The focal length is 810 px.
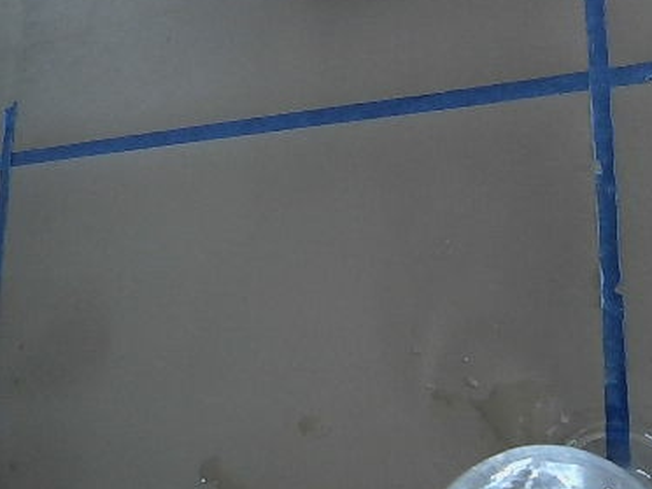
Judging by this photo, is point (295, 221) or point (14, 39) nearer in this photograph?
point (295, 221)

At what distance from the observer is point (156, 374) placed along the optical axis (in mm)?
489

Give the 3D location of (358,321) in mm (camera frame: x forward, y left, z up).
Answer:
(431, -17, -41)

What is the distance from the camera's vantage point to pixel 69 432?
20.25 inches

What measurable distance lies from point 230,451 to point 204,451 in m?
0.017

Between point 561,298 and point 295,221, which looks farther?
point 295,221

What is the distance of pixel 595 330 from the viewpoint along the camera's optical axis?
14.66 inches

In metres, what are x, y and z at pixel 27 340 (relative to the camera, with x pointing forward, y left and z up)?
(0.541, 0.190, -0.061)

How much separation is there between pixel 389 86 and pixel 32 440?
313 millimetres

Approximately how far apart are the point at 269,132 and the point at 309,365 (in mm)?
136

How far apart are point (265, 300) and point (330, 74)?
13.3 cm

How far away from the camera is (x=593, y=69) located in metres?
0.387

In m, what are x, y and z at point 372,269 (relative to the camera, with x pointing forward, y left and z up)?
(0.431, -0.025, -0.013)

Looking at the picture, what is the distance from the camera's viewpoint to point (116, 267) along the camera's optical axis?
51.5cm

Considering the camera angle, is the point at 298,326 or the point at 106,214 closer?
the point at 298,326

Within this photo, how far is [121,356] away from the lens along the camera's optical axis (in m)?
0.503

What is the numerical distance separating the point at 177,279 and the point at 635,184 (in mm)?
266

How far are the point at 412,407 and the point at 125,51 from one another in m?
0.299

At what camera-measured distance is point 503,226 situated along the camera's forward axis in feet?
1.310

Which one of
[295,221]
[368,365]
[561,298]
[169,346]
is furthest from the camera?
[169,346]

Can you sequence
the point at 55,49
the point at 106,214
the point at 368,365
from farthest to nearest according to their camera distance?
1. the point at 55,49
2. the point at 106,214
3. the point at 368,365

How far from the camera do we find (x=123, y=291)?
0.509 metres

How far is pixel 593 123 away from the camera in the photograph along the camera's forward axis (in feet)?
1.260
